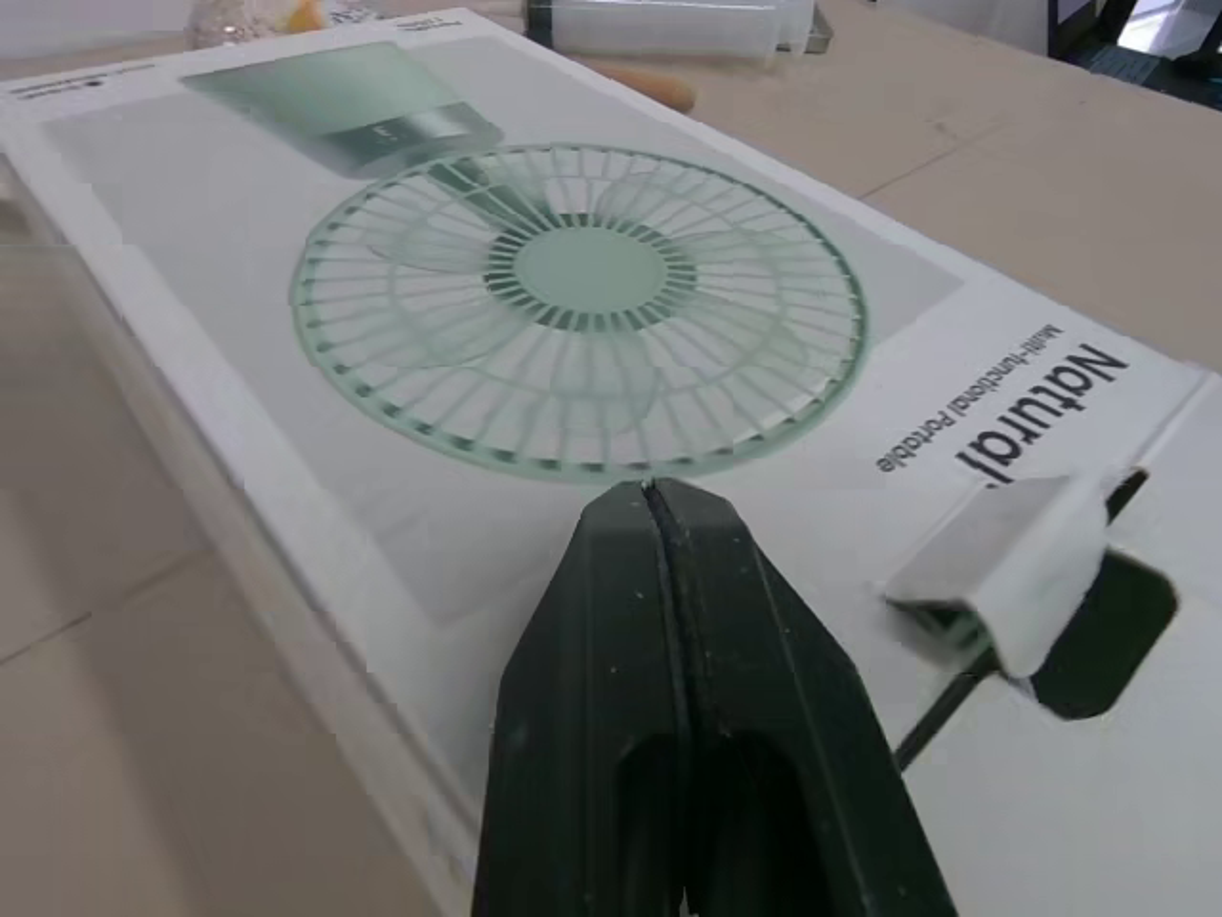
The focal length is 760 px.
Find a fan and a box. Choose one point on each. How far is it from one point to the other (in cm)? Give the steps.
Fan: at (569, 310), depth ≈ 13.8 cm
Box: at (417, 285), depth ≈ 13.9 cm
Offset in the image plane ≈ 2.9 cm
Depth offset = 13.9 - 13.8 = 0.1 cm
Straight-line distance = √(offset in the image plane² + depth offset²) = √(2.9² + 0.1²) = 2.9 cm
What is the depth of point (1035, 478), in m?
0.119
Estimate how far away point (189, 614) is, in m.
0.180
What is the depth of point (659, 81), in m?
0.405
